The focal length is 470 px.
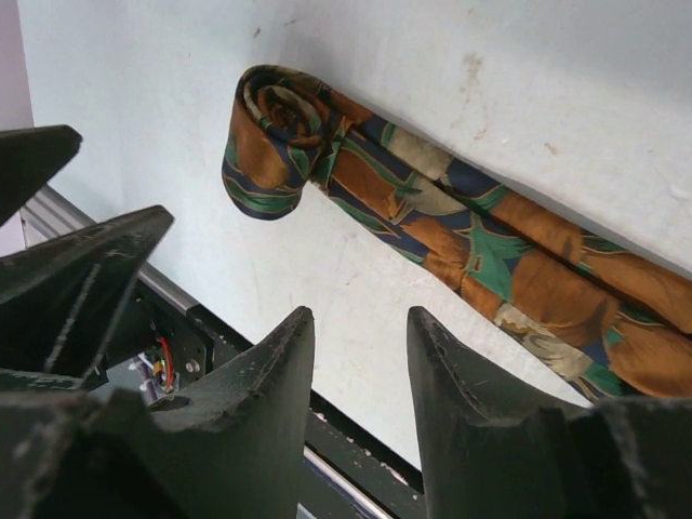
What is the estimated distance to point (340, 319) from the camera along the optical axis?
0.338 metres

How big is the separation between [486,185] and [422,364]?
0.493ft

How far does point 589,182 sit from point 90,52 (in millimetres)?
440

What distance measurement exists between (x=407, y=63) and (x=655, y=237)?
14.9cm

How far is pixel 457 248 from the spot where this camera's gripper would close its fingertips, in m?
0.113

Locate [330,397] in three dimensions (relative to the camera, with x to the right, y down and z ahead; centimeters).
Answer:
(-1.2, 11.0, 37.2)

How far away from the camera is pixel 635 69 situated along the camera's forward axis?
0.186 m

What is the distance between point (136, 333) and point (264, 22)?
0.329 metres

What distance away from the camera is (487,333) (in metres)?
0.268

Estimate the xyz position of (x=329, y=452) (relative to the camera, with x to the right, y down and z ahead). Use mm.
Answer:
(-14, 164, 394)

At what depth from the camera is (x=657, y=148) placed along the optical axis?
0.623 ft

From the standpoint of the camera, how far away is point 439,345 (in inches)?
4.12

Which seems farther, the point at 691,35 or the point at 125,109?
the point at 125,109

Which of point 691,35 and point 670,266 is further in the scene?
point 670,266

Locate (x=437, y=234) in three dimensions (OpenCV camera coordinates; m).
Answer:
(0.049, -0.014, 0.250)

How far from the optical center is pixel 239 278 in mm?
397

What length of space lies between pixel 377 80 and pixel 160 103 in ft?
0.708

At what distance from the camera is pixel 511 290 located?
9.27 inches

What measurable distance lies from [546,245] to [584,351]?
0.054 m

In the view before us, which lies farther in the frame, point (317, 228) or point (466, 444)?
point (317, 228)

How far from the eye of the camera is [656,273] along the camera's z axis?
19.9cm

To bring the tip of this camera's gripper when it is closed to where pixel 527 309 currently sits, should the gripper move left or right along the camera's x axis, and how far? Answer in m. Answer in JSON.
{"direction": "right", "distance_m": 0.088}

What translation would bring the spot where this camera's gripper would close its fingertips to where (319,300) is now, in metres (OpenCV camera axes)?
(-0.023, 0.012, 0.195)

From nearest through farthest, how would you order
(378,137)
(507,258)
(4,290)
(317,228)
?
(4,290) < (507,258) < (378,137) < (317,228)

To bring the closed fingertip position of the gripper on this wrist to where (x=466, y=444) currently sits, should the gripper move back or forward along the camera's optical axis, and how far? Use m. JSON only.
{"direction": "back", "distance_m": 0.086}

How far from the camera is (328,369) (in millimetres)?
363

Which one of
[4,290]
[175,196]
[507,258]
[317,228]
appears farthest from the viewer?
[175,196]
